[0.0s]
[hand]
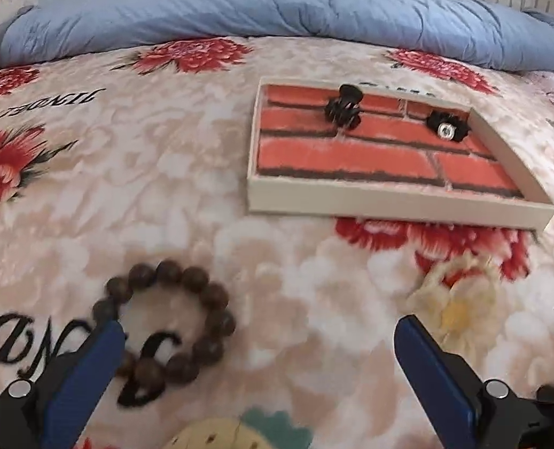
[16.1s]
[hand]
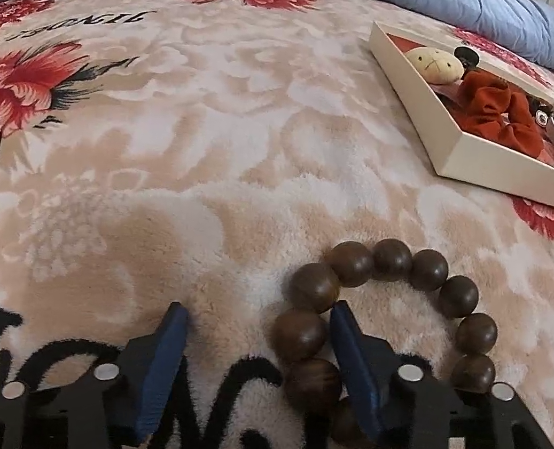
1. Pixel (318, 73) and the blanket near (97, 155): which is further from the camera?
Pixel (318, 73), it's more distant.
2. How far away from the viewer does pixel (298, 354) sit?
Roughly 10.5 cm.
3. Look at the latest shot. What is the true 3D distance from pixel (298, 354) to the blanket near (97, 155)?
~14.6 cm
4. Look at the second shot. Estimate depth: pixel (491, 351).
About 12.2 cm.
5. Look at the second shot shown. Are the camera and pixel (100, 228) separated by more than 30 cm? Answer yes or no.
No.
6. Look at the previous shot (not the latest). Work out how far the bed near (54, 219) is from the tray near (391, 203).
approx 30.0 cm
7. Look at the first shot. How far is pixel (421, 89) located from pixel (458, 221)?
My estimate is 35.8 cm.
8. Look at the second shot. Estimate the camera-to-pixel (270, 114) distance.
20.4 cm.
